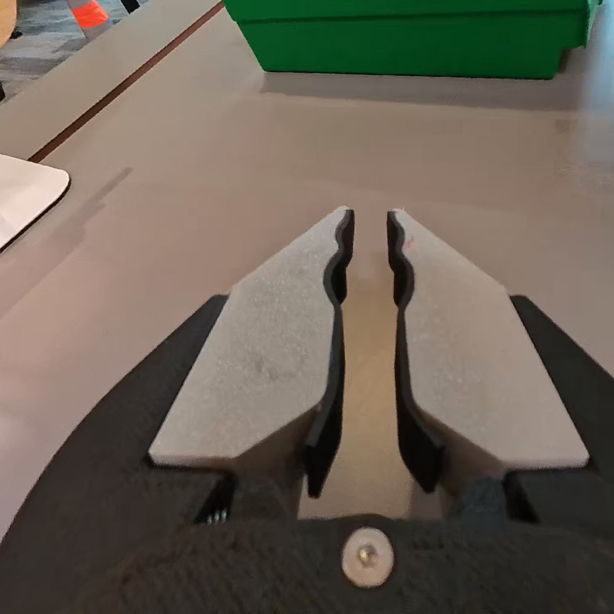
**Question:** I need to know: is point 314,480 over 35 centimetres from the camera?
**Answer:** no

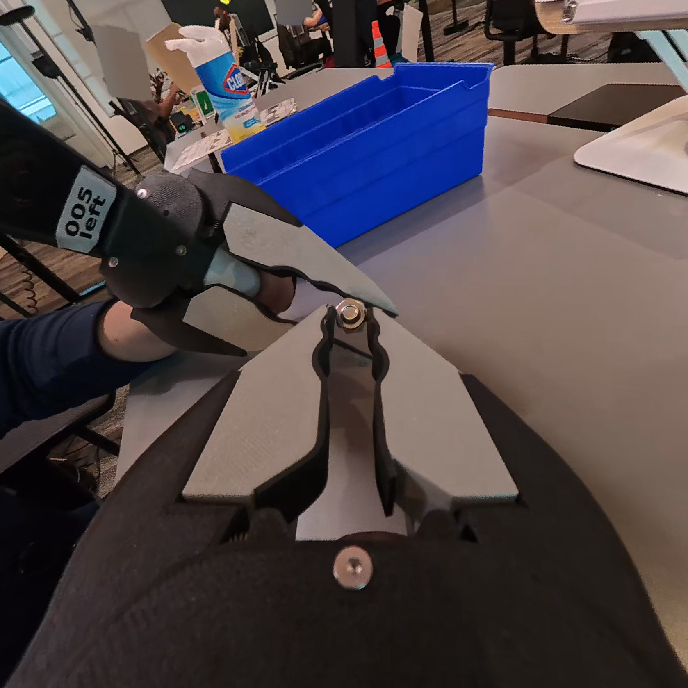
**Question:** I need to know: is point 292,117 over 110 centimetres from the camera?
**Answer:** no

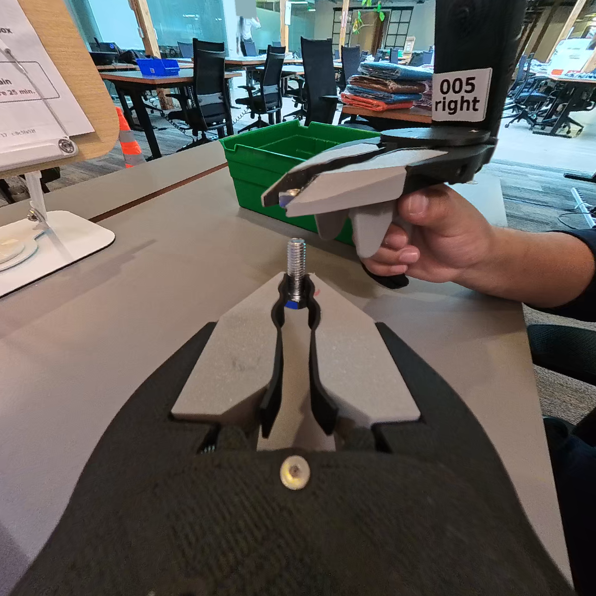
**Question:** I need to know: is point 219,310 over 40 centimetres from the camera?
**Answer:** no

